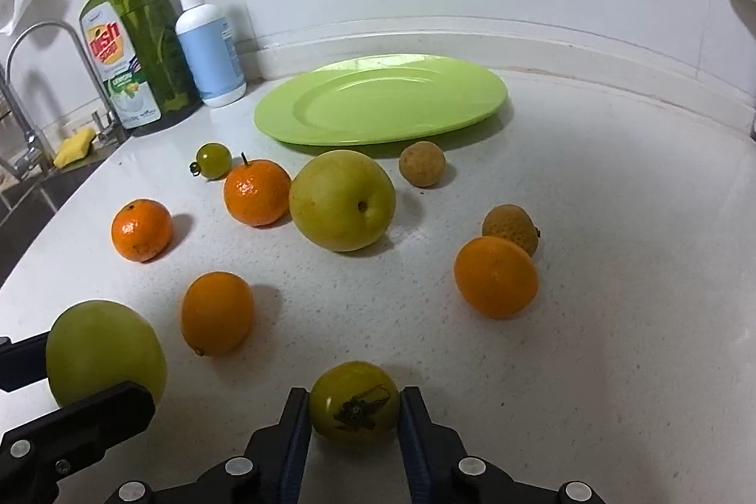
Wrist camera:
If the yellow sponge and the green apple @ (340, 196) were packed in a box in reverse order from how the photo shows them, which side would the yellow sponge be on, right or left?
right
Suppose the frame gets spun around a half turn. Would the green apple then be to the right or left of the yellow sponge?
left
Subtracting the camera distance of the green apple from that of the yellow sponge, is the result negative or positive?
positive
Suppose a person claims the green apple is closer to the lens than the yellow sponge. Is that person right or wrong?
right
